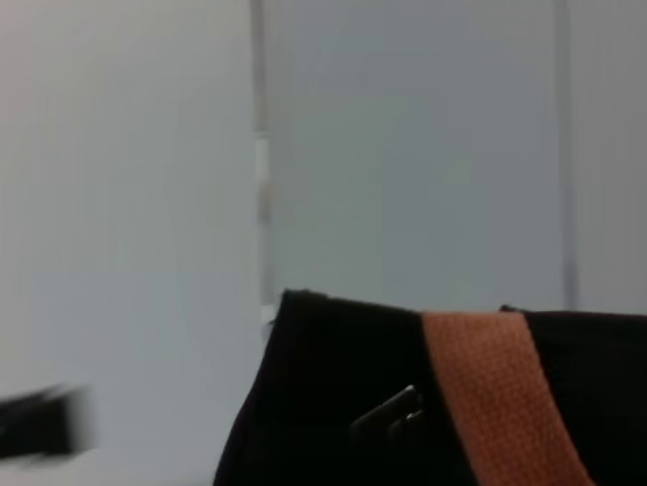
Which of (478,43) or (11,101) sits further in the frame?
(11,101)

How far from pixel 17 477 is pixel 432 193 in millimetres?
463

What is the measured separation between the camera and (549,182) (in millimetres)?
618

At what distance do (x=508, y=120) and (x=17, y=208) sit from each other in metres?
0.454

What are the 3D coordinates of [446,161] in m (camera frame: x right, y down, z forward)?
(0.103, -0.068, 0.699)

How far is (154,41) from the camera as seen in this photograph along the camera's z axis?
0.857 meters

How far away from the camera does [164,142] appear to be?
33.78 inches

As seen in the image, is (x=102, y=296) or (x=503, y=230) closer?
(x=503, y=230)

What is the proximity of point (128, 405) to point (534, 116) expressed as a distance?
48.0 cm

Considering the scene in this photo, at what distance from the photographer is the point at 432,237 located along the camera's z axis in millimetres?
711

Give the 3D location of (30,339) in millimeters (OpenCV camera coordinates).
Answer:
(-276, 91, 783)

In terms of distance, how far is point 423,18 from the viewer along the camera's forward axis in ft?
2.365

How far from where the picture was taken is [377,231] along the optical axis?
2.514 feet

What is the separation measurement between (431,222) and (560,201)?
130mm

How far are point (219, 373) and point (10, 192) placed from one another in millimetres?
280

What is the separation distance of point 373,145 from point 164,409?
0.343 m

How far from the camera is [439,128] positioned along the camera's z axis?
70.5 cm

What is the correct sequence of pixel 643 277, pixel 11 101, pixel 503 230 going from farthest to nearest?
pixel 11 101, pixel 503 230, pixel 643 277

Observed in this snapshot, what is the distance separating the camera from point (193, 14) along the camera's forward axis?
0.881 meters

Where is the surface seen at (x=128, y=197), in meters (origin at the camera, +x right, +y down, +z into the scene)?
(-0.196, -0.046, 0.836)

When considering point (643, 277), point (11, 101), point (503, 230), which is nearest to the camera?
point (643, 277)

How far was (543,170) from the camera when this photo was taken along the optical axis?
62.3 cm

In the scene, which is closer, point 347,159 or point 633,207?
point 633,207
